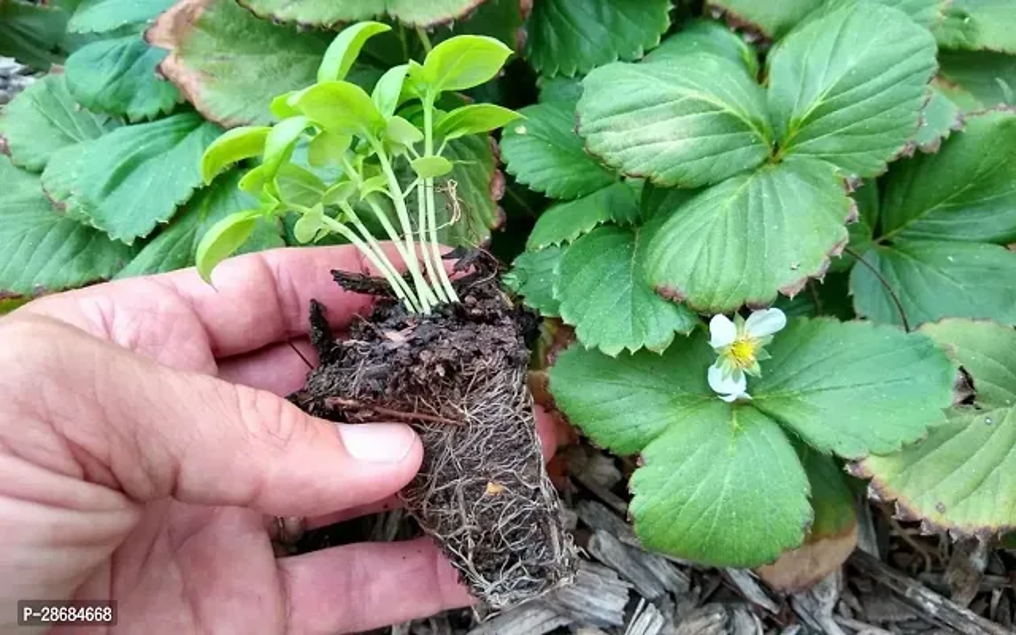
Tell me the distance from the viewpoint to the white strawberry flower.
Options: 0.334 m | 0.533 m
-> 0.334 m
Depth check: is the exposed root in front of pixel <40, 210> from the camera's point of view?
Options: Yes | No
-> Yes
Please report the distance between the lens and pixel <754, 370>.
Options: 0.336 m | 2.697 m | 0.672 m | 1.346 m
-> 0.336 m
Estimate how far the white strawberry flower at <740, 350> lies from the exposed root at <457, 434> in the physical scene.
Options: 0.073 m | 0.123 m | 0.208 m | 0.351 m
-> 0.073 m
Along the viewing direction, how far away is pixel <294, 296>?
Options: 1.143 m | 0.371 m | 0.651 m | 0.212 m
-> 0.371 m
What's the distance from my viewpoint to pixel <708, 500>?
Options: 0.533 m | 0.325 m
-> 0.325 m
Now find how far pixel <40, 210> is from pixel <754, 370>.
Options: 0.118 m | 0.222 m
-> 0.222 m
